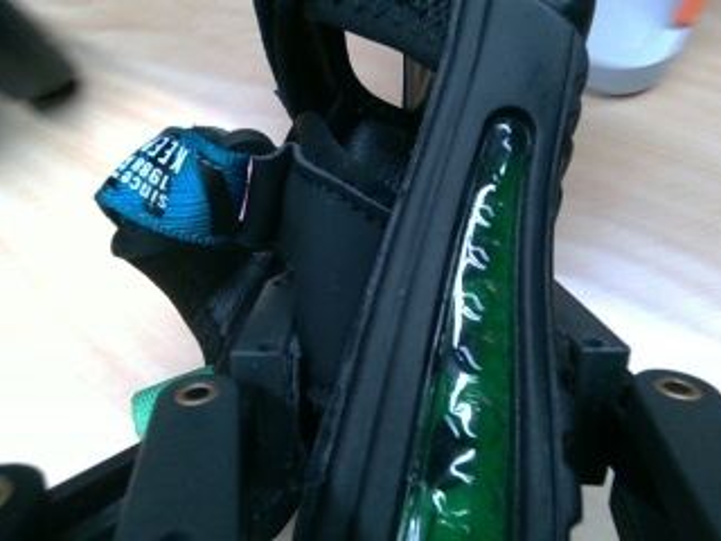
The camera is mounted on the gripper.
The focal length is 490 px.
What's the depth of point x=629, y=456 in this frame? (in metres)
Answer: 0.067 m
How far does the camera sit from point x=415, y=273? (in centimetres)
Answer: 6.5 cm
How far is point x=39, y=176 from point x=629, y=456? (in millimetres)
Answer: 228 mm
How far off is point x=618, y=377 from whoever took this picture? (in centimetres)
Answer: 7.0 cm
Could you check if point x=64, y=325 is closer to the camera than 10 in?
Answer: yes
